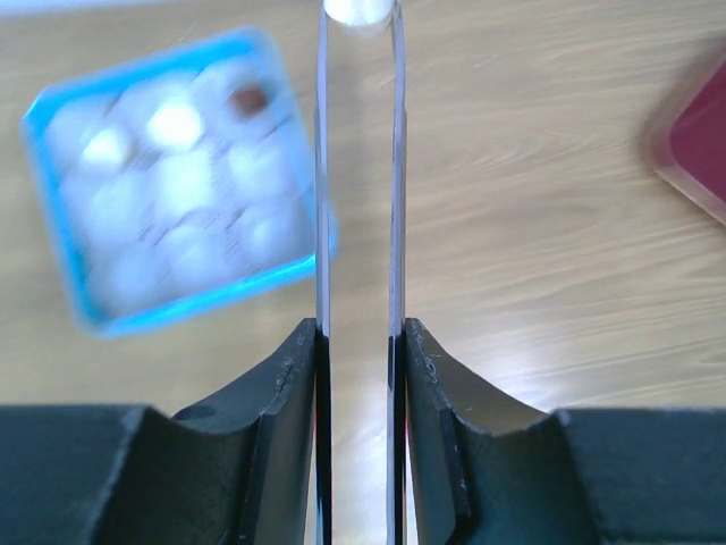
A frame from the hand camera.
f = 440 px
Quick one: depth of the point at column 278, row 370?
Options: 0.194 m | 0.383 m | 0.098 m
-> 0.098 m
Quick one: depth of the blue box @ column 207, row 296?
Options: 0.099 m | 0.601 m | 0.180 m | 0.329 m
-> 0.329 m
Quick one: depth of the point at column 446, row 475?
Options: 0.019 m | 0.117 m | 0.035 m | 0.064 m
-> 0.064 m
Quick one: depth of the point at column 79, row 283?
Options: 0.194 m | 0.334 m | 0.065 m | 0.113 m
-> 0.334 m
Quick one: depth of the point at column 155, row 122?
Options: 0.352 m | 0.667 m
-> 0.352 m
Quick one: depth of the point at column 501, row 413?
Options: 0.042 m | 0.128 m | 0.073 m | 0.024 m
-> 0.073 m
